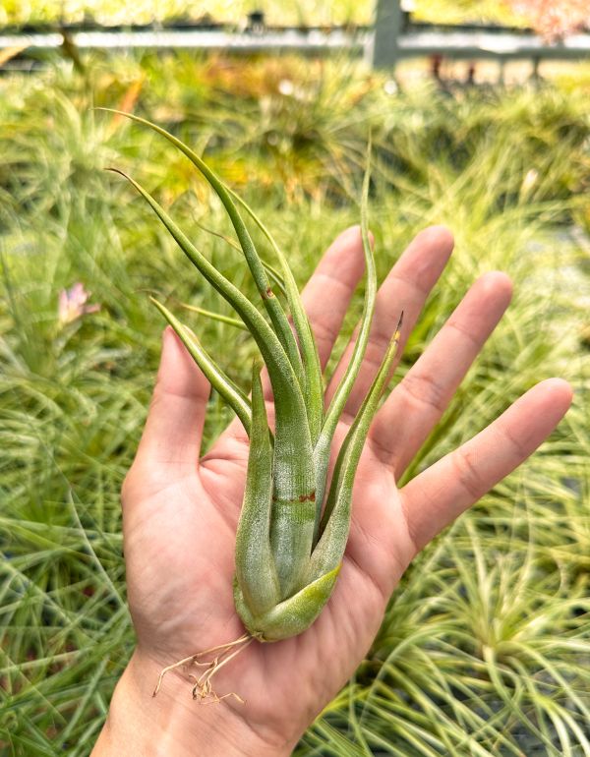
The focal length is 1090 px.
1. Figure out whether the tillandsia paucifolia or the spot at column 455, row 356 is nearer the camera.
the tillandsia paucifolia
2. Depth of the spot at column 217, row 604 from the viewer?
about 38 centimetres
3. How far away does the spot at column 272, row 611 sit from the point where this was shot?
about 36 centimetres
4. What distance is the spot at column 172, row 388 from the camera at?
about 40 centimetres
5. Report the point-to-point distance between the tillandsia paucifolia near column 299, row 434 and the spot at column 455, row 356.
about 10 centimetres
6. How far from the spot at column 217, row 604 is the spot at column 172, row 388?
about 8 centimetres
